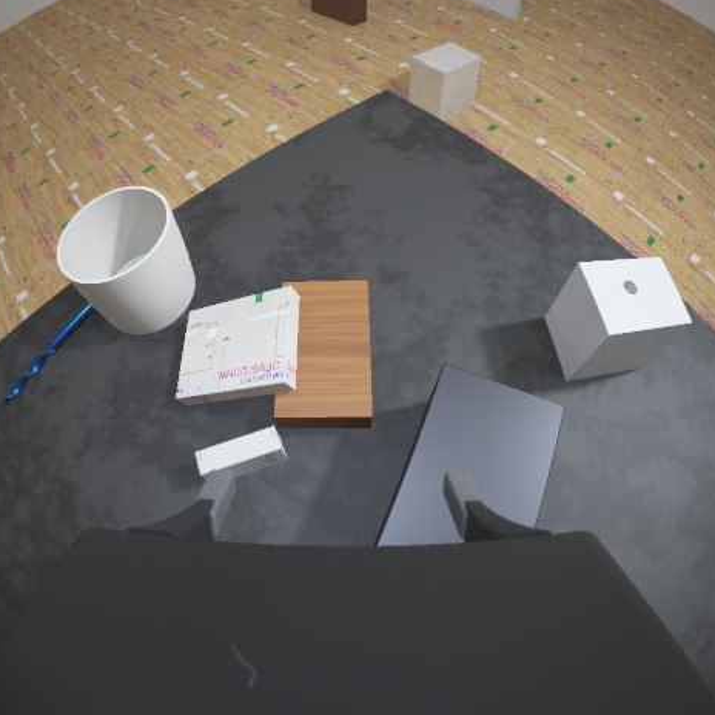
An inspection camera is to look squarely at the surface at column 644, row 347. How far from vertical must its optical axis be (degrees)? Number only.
90
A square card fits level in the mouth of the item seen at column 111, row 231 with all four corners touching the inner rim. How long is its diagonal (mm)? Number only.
86
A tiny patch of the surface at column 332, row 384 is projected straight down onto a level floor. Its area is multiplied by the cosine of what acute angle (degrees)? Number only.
0
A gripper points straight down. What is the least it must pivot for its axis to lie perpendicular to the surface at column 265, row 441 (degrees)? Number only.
0
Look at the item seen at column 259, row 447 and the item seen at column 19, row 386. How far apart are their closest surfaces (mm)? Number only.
169
